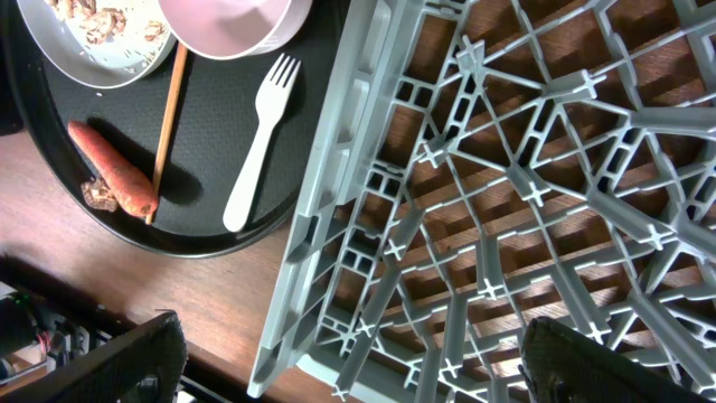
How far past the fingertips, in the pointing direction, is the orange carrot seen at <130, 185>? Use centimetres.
23.3 centimetres more.

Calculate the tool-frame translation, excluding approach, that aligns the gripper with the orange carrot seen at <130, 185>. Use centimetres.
Go 20.7 centimetres to the left and 5.3 centimetres down.

